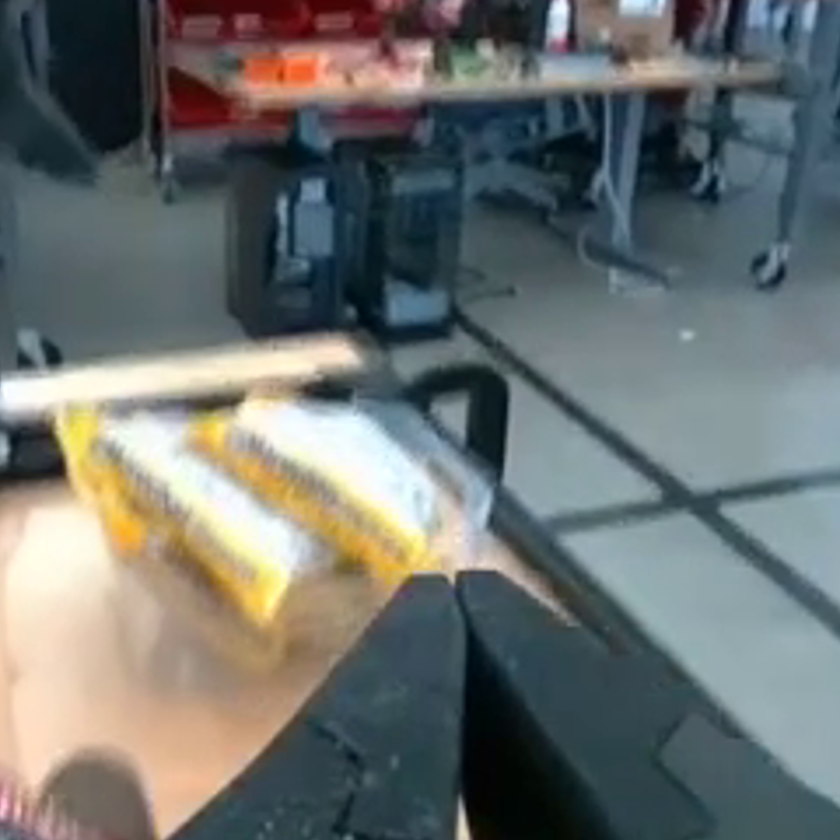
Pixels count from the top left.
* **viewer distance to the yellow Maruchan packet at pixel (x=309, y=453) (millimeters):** 559
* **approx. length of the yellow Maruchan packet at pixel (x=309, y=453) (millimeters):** 119
